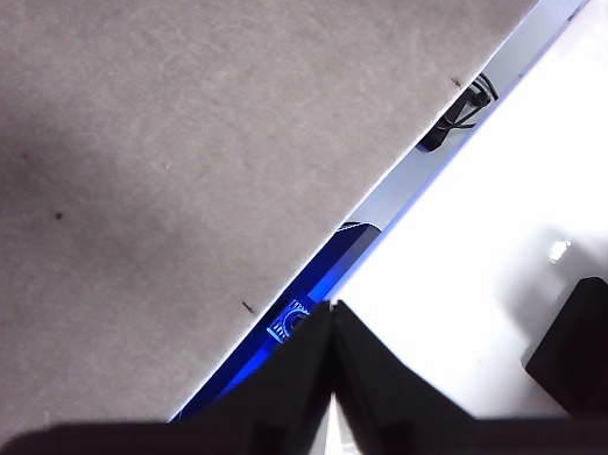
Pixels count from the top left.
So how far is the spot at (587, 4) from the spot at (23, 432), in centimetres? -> About 50.0 cm apart.
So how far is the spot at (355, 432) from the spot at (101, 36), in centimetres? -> About 28.5 cm apart.
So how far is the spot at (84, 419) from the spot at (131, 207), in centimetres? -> About 10.8 cm apart.
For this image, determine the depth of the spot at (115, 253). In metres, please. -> Roughly 0.285 m.
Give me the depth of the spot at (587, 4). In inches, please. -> Roughly 17.1 in from the viewpoint.
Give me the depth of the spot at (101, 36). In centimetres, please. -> Around 30.7 cm.
